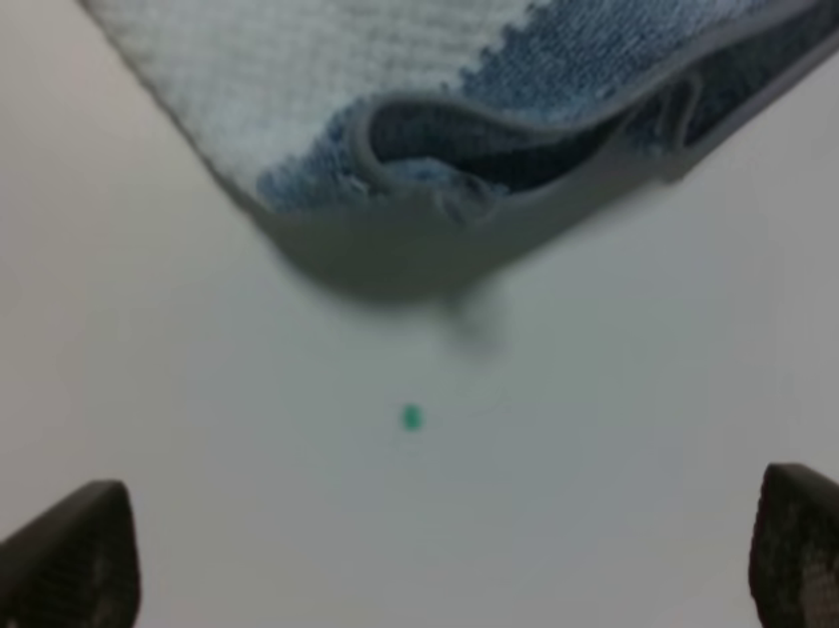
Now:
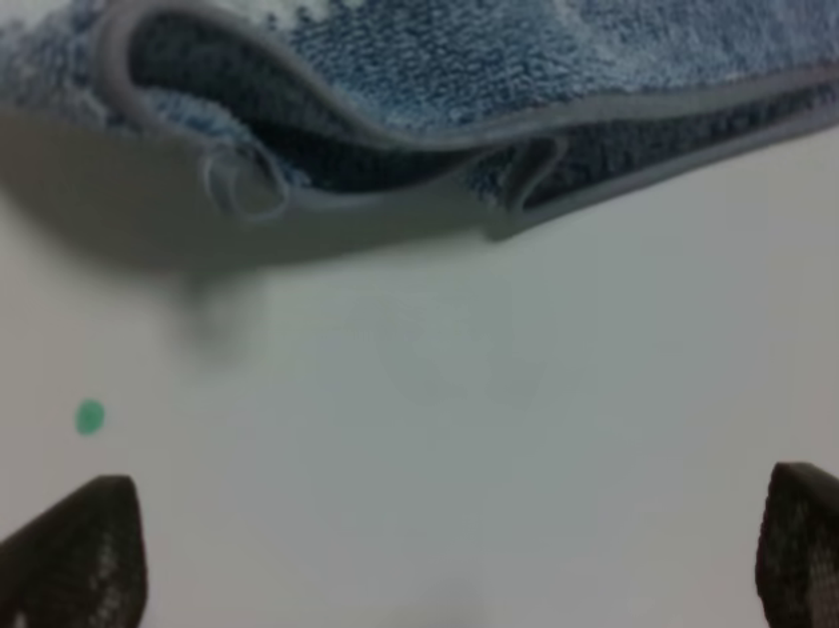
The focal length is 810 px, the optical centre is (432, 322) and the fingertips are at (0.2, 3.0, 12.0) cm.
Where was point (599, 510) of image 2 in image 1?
out of view
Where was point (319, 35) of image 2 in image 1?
[481, 82]
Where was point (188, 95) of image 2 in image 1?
[410, 158]
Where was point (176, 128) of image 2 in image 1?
[411, 182]
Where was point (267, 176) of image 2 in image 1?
[477, 194]
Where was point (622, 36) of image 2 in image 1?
out of view
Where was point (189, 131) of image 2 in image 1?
[419, 181]
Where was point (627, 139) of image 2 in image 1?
[756, 55]
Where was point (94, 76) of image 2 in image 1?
[353, 166]
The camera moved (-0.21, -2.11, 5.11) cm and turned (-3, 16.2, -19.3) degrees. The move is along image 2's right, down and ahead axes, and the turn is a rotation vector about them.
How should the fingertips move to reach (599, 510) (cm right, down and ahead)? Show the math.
Match in image 1: out of view, so can't triangulate
Estimated depth ≈ 25.1 cm
Right of the camera = (x - centre x) * depth / focal length = (599 - 432) * 25.1 / 810 = 5.2 cm
Down from the camera = (y - centre y) * depth / focal length = (510 - 322) * 25.1 / 810 = 5.8 cm
From the fingertips = (right, down, depth) - fingertips = (5.2, 5.8, 25.1) - (0.2, 3.0, 12.0) = (5.0, 2.8, 13.1) cm
If I closed now, would that point be between the fingertips? no
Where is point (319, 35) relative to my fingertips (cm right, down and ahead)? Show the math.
Match in image 1: (481, 82)
Lens distortion: small, but the parallax is too slight for a reliable depth
Estimated depth ≈ 18.1 cm
Right of the camera = (x - centre x) * depth / focal length = (319 - 432) * 18.1 / 810 = -2.5 cm
Down from the camera = (y - centre y) * depth / focal length = (35 - 322) * 18.1 / 810 = -6.4 cm
From the fingertips = (right, down, depth) - fingertips = (-2.5, -6.4, 18.1) - (0.2, 3.0, 12.0) = (-2.7, -9.4, 6.1) cm
If I closed now, would that point be between the fingertips? no
